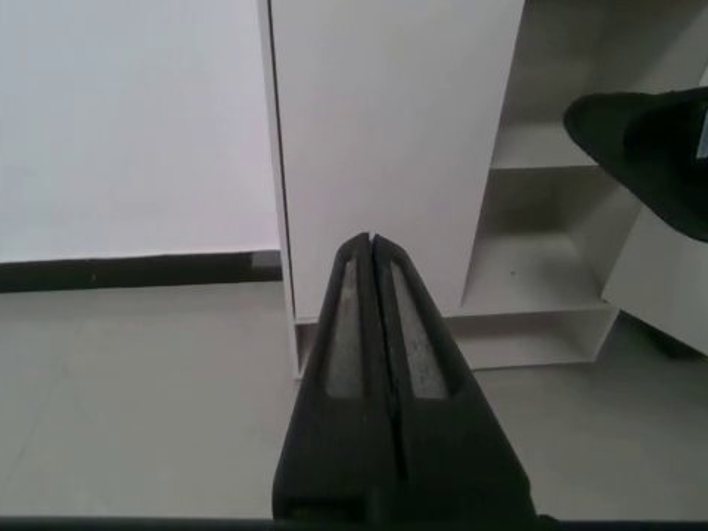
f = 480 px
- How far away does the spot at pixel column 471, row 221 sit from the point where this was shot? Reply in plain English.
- Estimated at 57.2cm.
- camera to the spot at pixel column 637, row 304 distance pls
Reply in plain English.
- It's roughly 66.1cm from the lens.
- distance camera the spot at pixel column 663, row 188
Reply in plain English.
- The spot at pixel column 663, row 188 sits about 34.5cm away.
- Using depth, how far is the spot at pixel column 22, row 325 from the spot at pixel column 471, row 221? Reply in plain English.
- Close to 72.5cm.
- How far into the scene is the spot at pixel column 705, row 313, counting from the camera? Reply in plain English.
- 59.4cm.
